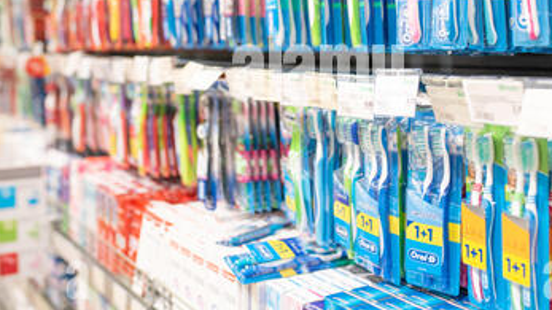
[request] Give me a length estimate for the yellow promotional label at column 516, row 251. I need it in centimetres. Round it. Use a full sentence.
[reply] The span of the yellow promotional label at column 516, row 251 along its longest direction is 8cm.
